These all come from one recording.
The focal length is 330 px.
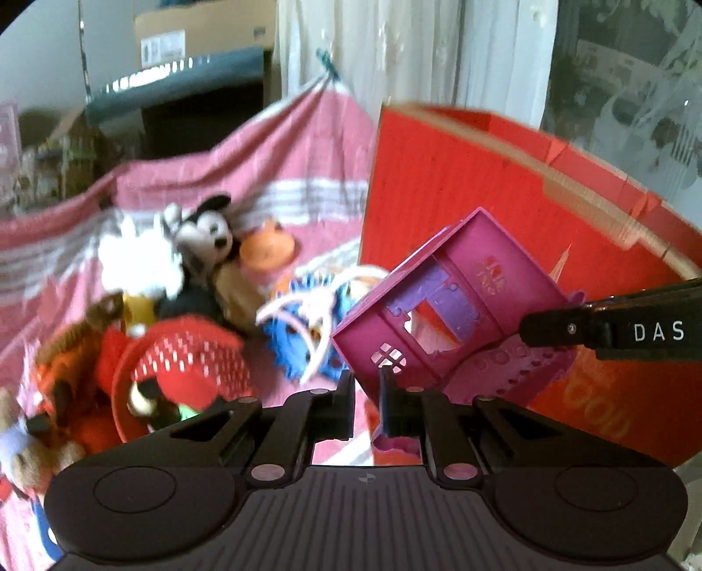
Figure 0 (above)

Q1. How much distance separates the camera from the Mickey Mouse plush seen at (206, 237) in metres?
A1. 0.422 m

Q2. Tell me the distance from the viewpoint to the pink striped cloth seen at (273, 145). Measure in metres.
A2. 0.489 m

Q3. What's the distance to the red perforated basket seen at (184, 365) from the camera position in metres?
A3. 0.235 m

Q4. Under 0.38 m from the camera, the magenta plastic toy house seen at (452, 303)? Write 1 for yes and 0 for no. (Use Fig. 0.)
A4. 1

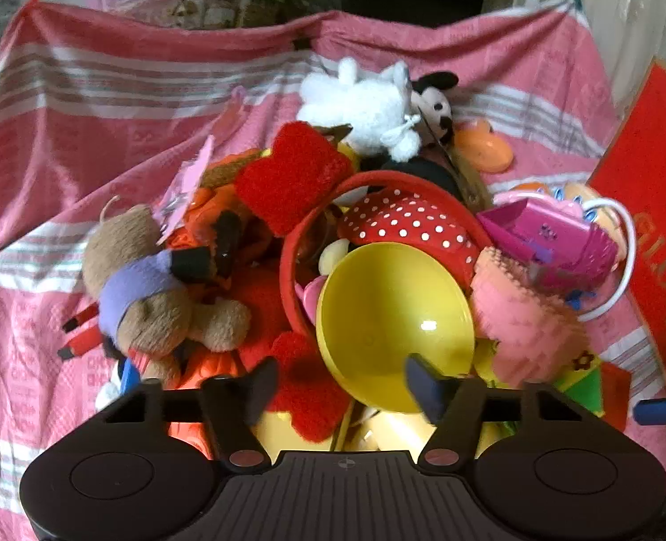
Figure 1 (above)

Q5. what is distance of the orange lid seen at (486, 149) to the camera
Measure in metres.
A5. 0.430 m

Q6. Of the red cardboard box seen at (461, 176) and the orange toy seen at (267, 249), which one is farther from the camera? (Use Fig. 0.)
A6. the orange toy

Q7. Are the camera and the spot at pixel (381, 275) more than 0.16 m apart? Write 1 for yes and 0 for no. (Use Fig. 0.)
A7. 1

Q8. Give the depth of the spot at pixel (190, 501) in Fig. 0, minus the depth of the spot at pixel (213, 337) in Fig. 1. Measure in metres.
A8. -0.130 m

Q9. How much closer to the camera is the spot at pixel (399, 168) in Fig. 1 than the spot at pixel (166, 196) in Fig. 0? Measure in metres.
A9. 0.168 m

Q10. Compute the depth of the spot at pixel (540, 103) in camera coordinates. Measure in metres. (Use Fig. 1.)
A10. 0.418 m

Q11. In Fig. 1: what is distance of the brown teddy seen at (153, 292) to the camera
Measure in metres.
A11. 0.153 m

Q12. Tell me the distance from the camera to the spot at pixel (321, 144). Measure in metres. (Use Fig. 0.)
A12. 0.530 m

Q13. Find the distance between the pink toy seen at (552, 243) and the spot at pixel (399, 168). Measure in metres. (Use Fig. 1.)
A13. 0.156 m

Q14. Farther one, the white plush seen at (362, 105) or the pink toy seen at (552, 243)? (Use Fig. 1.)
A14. the white plush

